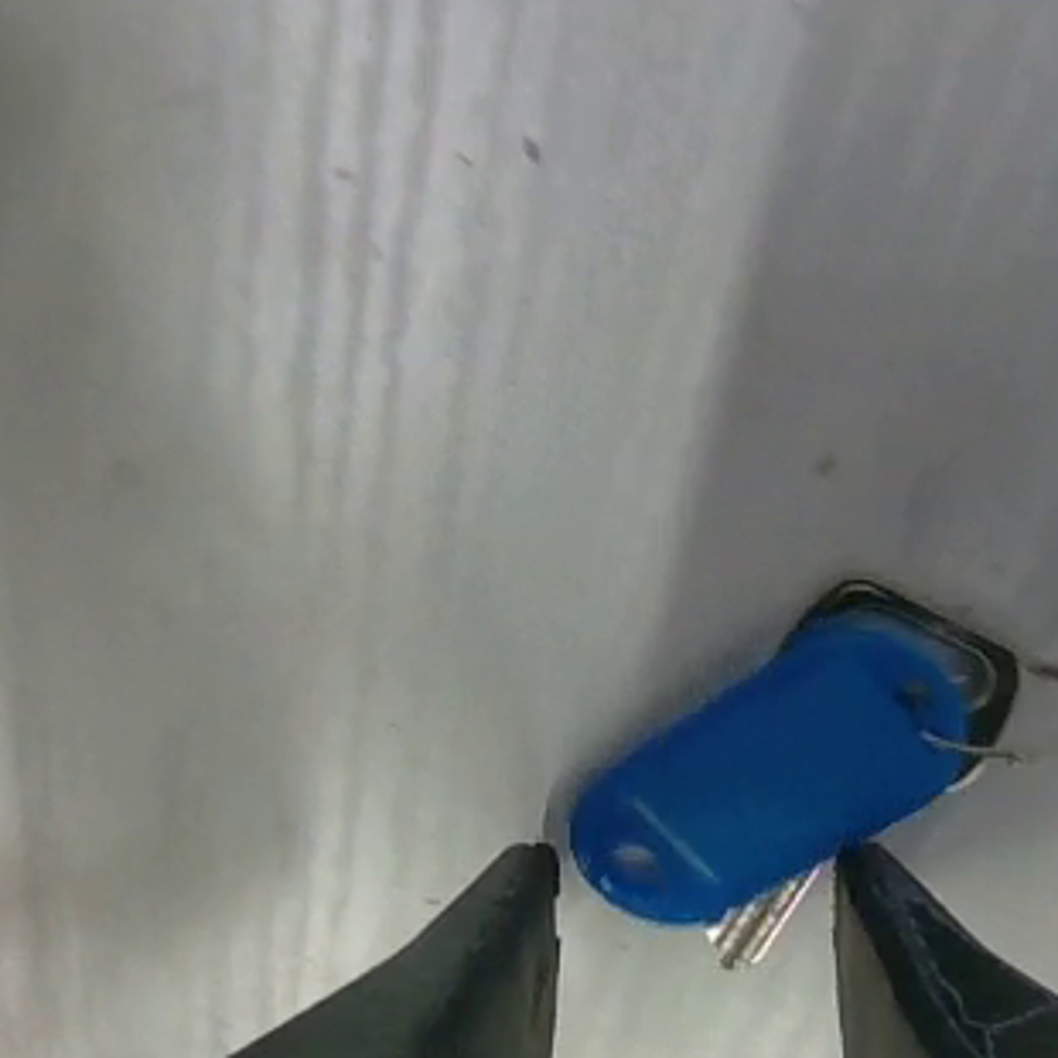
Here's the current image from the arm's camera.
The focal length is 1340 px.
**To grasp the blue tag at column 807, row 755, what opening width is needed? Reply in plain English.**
The span of the blue tag at column 807, row 755 from edge to edge is 2.0 cm.

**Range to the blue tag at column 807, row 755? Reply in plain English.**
From where the picture was taken, the blue tag at column 807, row 755 is about 13.3 cm away.

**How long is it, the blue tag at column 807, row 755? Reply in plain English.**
The real-world length of the blue tag at column 807, row 755 comes to approximately 4.5 cm.

